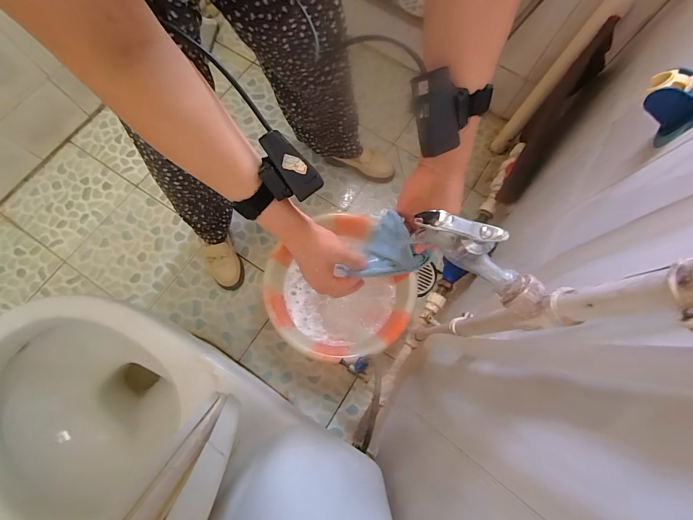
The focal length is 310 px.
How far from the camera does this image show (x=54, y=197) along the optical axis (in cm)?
99.4

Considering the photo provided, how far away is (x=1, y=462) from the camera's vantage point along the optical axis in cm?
48.1

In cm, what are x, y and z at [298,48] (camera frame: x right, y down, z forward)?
(-9.0, -39.5, 59.1)

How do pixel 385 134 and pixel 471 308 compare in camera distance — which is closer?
pixel 471 308

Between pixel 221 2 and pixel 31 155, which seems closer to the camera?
pixel 221 2

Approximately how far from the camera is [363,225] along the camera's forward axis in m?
1.008

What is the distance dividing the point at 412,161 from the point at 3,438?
1181 millimetres

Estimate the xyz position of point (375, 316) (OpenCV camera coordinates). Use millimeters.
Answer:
(81, 159, 871)

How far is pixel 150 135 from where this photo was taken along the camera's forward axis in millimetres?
268

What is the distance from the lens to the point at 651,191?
337 millimetres

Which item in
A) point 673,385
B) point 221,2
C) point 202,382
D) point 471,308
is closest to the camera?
point 673,385

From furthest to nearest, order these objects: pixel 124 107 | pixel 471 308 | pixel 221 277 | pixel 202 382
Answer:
pixel 221 277
pixel 471 308
pixel 202 382
pixel 124 107

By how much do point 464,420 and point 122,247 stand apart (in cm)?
102.3

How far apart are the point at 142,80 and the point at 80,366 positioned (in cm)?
60.9

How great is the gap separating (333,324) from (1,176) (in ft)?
3.697

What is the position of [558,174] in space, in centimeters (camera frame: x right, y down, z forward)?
(42.6, -17.0, 63.5)

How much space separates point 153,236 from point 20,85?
54.9 cm

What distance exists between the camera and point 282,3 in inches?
20.32

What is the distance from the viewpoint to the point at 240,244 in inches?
37.53

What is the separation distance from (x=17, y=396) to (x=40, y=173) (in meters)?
0.835

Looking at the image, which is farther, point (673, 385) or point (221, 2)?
point (221, 2)

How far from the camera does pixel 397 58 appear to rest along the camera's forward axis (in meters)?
1.109

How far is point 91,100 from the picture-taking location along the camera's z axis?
1044 mm
